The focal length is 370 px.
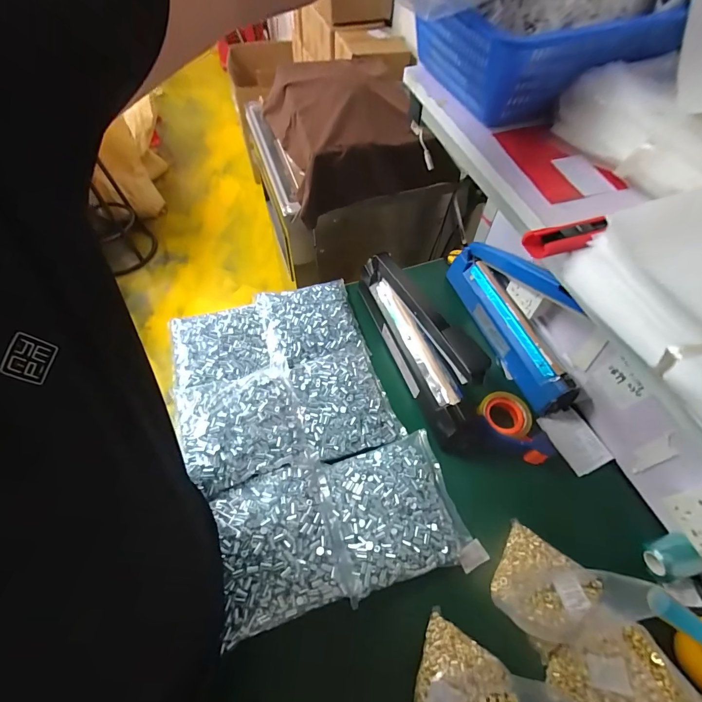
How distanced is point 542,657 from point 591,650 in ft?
0.252

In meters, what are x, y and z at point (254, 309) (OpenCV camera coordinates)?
(-0.219, -0.094, 0.837)

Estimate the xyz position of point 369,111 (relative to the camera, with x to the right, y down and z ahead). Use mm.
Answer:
(42, -531, 821)

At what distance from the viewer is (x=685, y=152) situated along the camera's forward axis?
0.357 m

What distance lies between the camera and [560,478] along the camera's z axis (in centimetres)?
69.1

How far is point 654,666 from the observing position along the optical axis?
477mm

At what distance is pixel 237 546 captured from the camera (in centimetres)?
54.7

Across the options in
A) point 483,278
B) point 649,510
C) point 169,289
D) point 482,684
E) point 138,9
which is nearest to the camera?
point 138,9

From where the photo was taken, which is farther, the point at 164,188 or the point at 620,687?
the point at 164,188

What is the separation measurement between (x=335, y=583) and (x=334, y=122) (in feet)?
3.126

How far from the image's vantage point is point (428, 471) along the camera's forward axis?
2.187ft

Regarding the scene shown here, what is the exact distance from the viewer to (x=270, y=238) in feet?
6.430

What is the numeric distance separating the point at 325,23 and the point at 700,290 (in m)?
1.335

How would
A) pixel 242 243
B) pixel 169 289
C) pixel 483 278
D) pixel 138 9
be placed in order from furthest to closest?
pixel 242 243
pixel 169 289
pixel 483 278
pixel 138 9

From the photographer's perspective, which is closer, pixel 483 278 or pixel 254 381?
pixel 254 381

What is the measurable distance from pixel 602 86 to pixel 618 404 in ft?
1.594

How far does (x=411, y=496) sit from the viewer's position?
63.1cm

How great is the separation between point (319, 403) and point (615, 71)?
0.630m

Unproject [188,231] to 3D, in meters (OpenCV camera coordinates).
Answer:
(-0.879, -0.647, 2.001)

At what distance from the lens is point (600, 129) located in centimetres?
43.5

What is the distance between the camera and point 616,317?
0.321 meters

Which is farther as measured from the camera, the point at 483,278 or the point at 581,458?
the point at 483,278

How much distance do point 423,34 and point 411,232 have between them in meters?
0.560
